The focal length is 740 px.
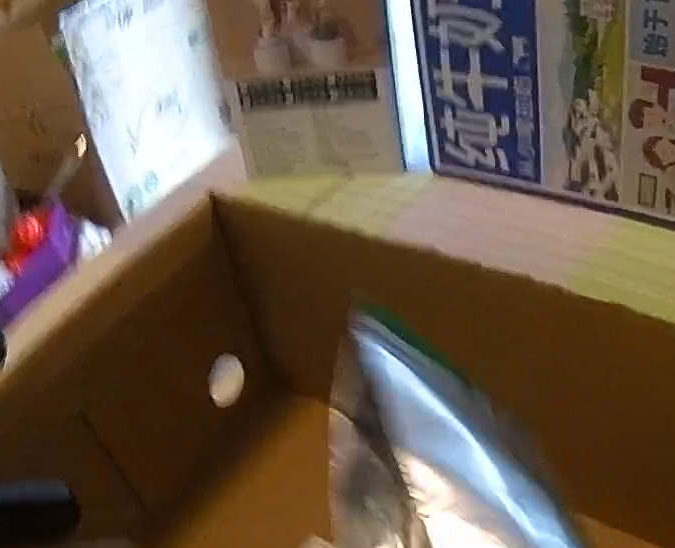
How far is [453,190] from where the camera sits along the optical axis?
549 millimetres

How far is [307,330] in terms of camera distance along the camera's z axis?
358 millimetres

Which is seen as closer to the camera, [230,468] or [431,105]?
[230,468]

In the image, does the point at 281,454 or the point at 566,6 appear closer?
the point at 281,454

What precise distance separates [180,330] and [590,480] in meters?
0.196

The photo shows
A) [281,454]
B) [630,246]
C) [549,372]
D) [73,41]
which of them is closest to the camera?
[549,372]

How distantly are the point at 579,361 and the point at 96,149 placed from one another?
1.045 m

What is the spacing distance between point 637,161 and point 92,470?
0.368 metres

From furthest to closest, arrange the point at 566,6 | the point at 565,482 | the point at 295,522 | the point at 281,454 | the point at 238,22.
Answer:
the point at 238,22 > the point at 566,6 > the point at 281,454 > the point at 295,522 > the point at 565,482

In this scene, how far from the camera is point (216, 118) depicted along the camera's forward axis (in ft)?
4.739

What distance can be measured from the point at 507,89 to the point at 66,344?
32.6cm

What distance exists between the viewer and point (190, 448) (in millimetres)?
368

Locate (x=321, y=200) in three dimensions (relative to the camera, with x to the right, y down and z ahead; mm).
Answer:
(-13, -56, 570)

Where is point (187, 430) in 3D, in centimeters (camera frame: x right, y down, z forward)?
(-7.6, 7.5, 36.5)

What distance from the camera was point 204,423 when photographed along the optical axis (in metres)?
0.374

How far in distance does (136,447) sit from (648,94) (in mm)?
350

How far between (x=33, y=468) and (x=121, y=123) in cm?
98.8

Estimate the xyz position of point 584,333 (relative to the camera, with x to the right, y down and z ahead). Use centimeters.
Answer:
(8.4, 1.9, 24.5)

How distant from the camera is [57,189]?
1.157 m

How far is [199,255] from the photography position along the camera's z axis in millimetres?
343

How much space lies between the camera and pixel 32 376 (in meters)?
0.288

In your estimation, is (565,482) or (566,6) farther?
(566,6)

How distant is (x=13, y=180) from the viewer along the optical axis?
1241mm
